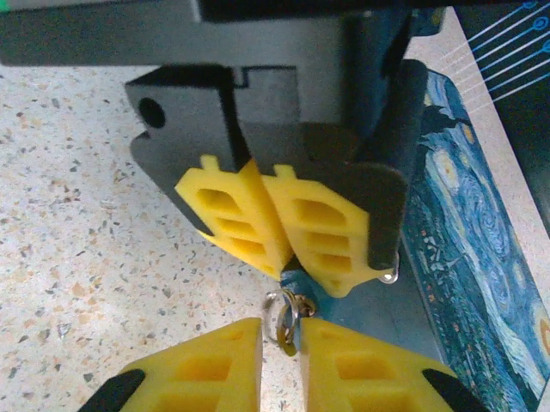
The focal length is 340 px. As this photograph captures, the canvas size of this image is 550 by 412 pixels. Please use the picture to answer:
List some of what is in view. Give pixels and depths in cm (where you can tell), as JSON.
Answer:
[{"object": "key", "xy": [288, 333]}, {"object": "padlock", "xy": [296, 280], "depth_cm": 9.9}]

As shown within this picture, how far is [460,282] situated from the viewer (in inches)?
5.57

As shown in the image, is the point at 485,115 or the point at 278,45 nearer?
the point at 278,45

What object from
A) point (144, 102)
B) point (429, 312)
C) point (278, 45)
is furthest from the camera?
point (429, 312)

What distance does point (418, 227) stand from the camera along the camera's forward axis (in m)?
0.13

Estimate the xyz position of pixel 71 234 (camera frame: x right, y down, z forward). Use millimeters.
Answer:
(-78, 10, 127)

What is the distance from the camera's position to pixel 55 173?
0.13 meters

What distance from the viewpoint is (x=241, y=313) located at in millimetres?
160

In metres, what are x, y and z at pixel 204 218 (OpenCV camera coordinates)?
(-0.018, 0.002, 0.085)

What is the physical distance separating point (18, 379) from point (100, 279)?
3.8cm

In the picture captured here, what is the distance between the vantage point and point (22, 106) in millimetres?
130

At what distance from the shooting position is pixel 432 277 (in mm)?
130

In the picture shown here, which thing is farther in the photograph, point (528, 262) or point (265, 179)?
point (528, 262)

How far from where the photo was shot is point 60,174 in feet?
0.43

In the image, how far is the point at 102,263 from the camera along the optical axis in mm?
131

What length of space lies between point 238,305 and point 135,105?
119 mm

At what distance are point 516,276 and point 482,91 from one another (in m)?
0.43
